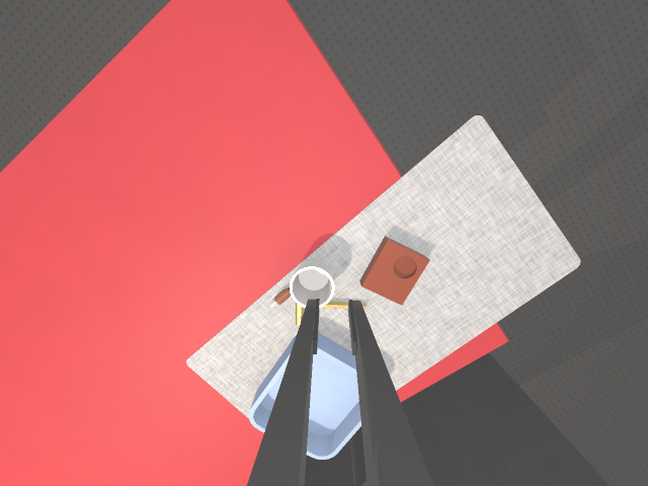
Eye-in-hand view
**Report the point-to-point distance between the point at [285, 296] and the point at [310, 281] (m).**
about 0.034 metres

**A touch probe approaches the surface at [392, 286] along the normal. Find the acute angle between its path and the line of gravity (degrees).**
about 0 deg

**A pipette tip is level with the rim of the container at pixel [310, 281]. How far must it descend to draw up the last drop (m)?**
about 0.034 metres

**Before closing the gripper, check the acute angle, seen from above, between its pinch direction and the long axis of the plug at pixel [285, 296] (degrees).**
about 43 deg

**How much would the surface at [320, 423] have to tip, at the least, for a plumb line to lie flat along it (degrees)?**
about 90 deg

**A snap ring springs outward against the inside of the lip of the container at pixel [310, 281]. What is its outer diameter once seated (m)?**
about 0.042 metres

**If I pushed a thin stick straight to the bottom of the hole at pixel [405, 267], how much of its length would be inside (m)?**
about 0.005 metres

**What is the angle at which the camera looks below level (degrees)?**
about 76 deg

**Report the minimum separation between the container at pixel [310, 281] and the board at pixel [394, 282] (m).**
about 0.032 metres

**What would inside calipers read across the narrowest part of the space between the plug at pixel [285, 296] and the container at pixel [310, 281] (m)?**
about 0.010 metres

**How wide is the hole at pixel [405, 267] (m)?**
about 0.026 metres

